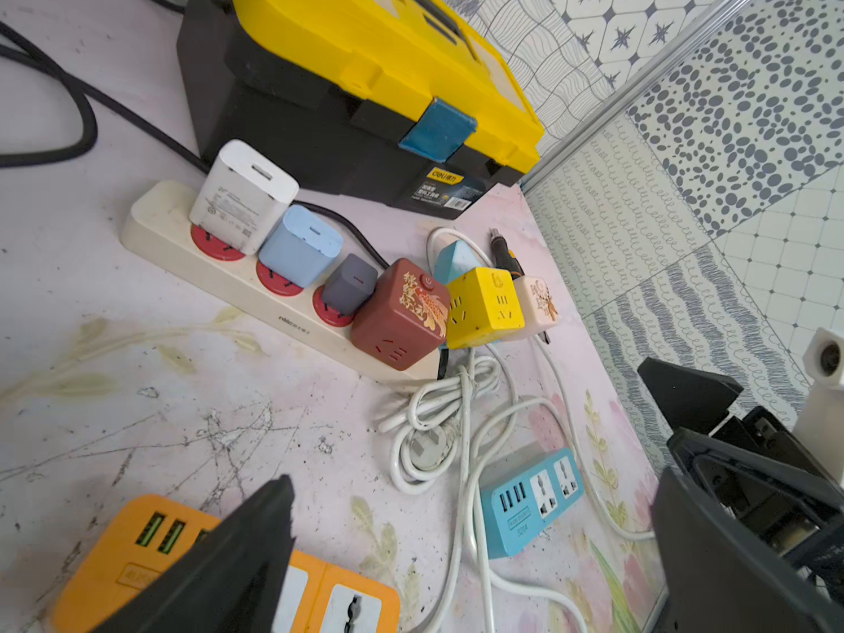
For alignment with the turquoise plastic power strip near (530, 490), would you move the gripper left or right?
Right.
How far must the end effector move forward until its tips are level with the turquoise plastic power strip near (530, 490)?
17.9 cm.
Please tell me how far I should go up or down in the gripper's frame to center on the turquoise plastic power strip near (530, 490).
Down 24.1 cm.
